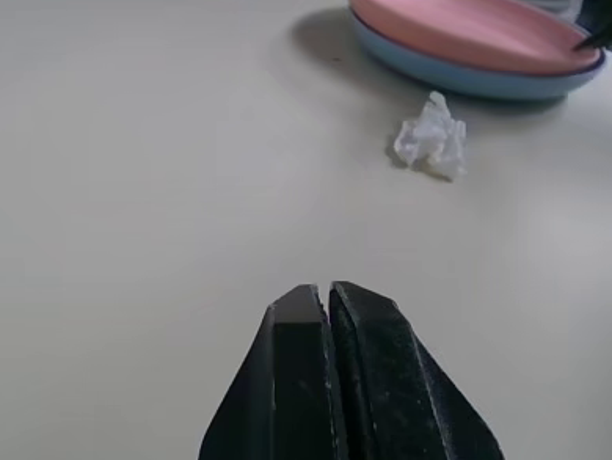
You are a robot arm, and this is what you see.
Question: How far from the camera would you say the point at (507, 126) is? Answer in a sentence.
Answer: The depth is 393 mm.

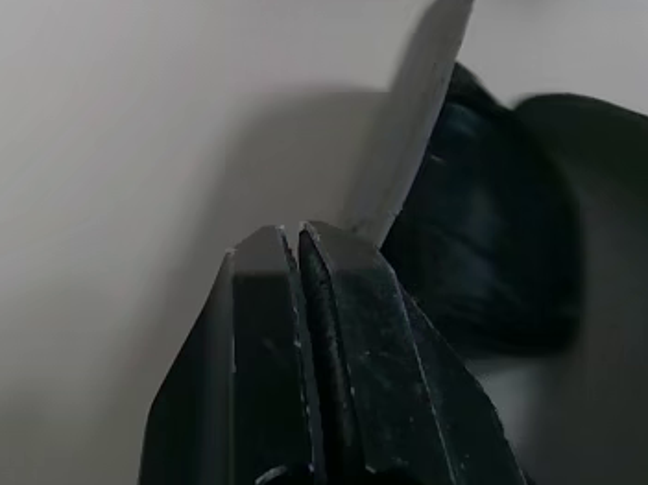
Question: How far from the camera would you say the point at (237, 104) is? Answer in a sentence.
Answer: The depth is 165 mm.

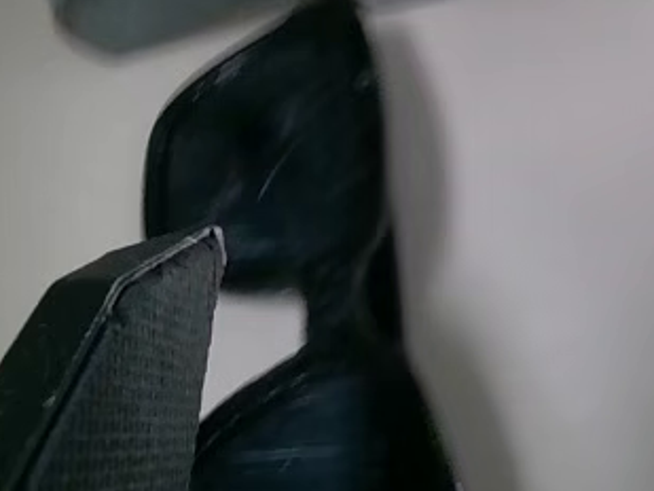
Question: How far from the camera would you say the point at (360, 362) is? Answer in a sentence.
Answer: The depth is 140 mm.

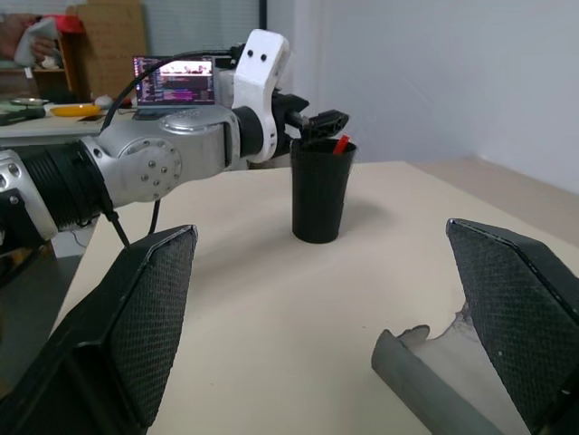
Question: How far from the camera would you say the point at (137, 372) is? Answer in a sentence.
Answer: The depth is 64 mm.

